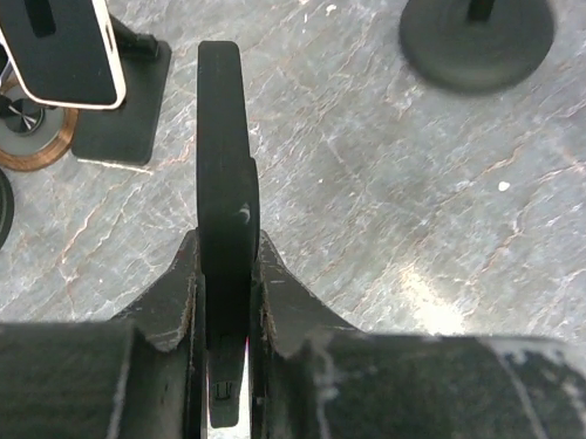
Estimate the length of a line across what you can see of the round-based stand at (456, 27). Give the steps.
Physical size ~ 11.3 cm
Edges: (401, 21), (552, 40)
Size in pixels = sqrt((552 - 401)**2 + (40 - 21)**2) = 152 px
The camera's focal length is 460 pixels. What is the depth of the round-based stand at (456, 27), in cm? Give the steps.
Depth = focal length * physical size / size in pixels = 460 * 11.3 / 152 = 34.2 cm
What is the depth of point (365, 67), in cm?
38.2
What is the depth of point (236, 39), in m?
0.40
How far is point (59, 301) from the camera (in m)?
0.37
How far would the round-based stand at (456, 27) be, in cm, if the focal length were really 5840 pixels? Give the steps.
Depth = focal length * physical size / size in pixels = 5840 * 11.3 / 152 = 434.2 cm
